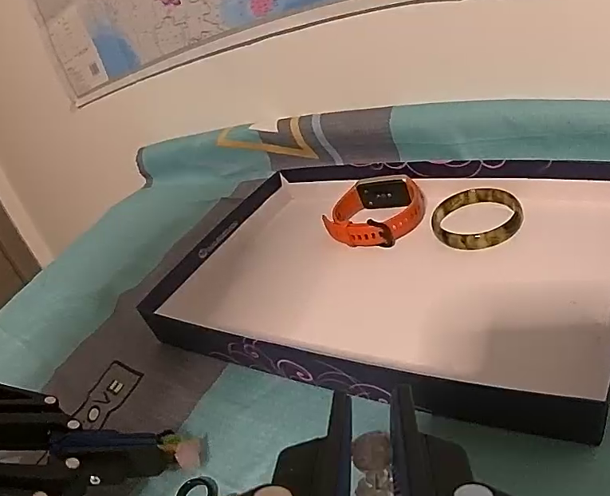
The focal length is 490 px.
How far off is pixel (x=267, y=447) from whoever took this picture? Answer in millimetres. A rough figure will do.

232 mm

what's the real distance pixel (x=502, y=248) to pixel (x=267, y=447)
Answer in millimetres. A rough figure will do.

181 mm

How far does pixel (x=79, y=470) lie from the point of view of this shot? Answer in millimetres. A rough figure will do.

193 mm

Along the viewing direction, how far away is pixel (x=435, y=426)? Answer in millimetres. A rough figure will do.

204 mm

